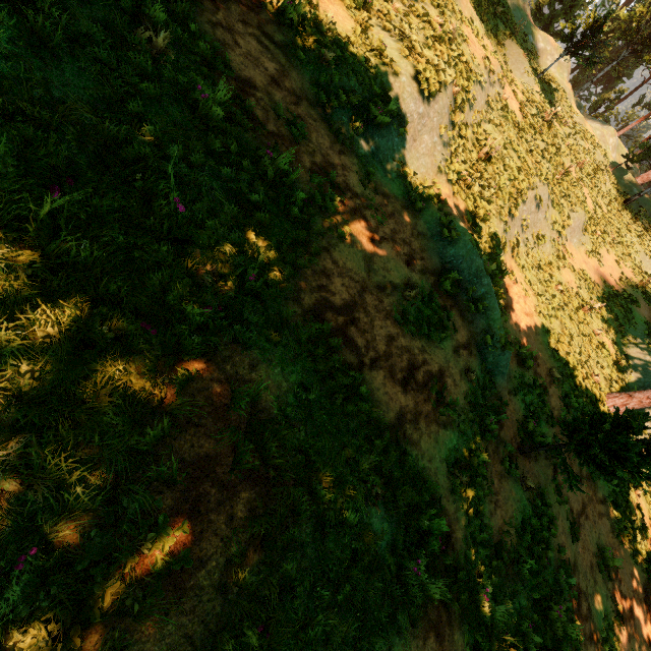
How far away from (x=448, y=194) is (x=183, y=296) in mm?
9235

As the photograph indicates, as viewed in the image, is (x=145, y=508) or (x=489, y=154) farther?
(x=489, y=154)

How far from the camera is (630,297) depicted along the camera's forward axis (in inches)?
728

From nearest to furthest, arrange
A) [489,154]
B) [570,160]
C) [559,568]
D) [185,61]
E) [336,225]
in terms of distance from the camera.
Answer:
[185,61], [336,225], [559,568], [489,154], [570,160]

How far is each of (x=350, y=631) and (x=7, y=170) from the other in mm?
5125

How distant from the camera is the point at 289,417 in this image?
11.8 feet

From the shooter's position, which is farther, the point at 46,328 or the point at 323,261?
the point at 323,261

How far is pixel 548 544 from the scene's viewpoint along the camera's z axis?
806cm

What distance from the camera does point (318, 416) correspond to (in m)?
3.90

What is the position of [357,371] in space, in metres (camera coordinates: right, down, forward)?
(0.49, 0.71, 5.01)

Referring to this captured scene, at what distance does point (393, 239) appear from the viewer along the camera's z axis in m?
7.59

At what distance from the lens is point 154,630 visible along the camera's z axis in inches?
87.2

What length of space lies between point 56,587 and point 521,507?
9252 millimetres

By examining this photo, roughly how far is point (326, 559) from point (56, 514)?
2.55 metres

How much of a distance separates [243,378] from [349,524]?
199 cm

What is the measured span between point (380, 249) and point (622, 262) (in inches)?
982

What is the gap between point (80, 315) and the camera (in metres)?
2.40

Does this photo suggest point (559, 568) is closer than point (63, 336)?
No

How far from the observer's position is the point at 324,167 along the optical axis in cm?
646

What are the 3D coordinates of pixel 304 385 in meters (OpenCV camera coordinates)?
(-0.26, 0.73, 4.00)

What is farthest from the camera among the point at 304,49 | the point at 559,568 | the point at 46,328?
the point at 559,568

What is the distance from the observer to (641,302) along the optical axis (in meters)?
19.6

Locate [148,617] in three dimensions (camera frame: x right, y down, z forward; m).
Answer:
(-1.21, 1.99, 2.21)
